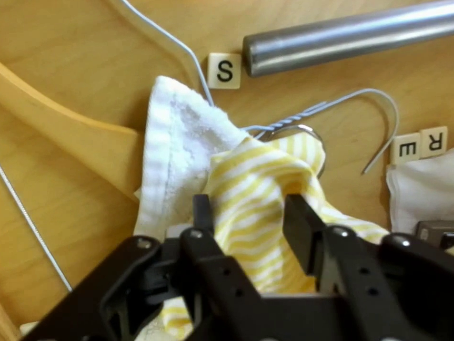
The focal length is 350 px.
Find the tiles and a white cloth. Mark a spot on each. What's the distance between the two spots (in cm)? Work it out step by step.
Tiles: pixel (224, 70), depth ≈ 19.6 cm
White cloth: pixel (185, 129), depth ≈ 19.3 cm
Offset across the image ≈ 4.0 cm
Depth offset = 19.6 − 19.3 = 0.3 cm
Total distance = √(offset across the image² + depth offset²) = √(4.0² + 0.3²) = 4.0 cm
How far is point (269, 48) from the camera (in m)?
0.17
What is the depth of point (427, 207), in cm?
23.4
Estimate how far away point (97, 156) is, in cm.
19.5
